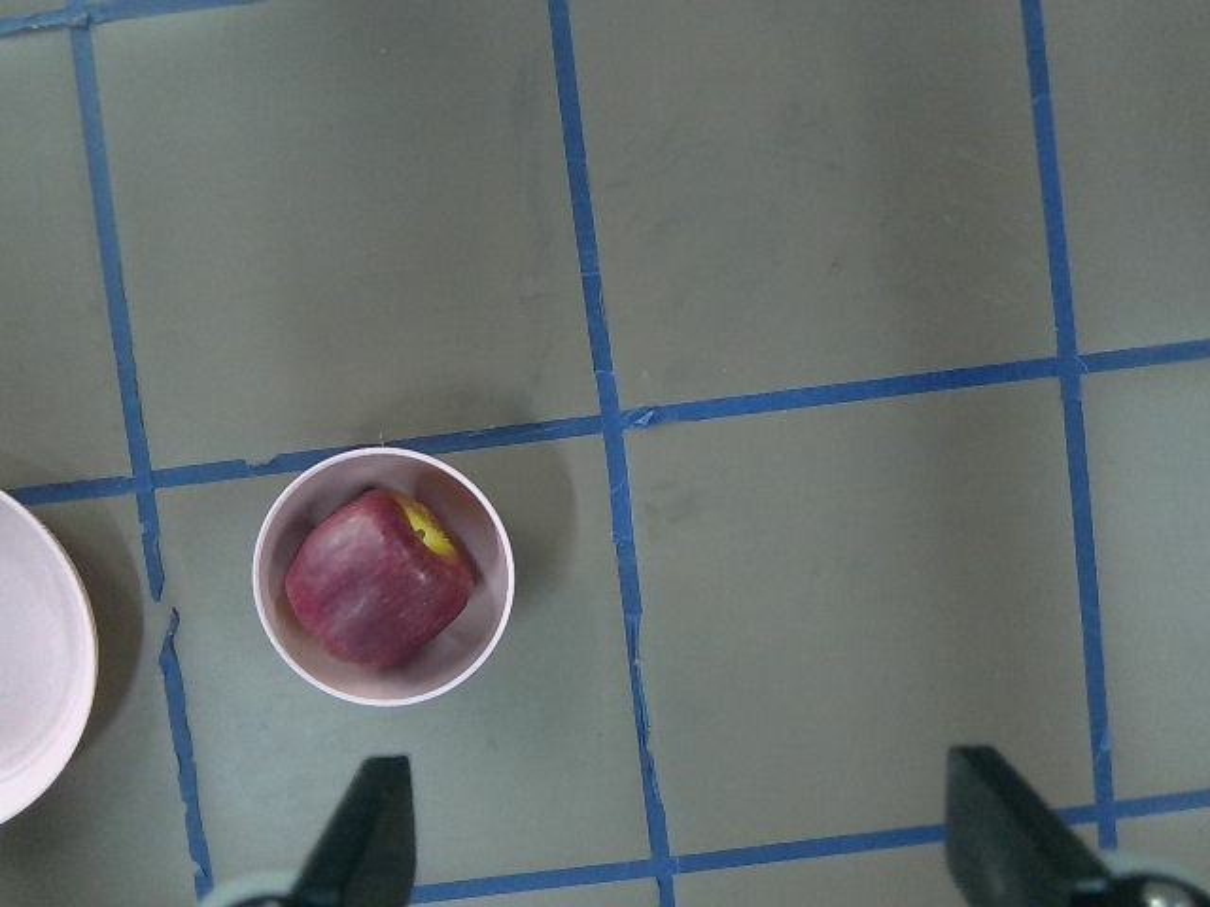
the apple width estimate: 7.7 cm
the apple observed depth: 39.0 cm
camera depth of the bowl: 43.4 cm
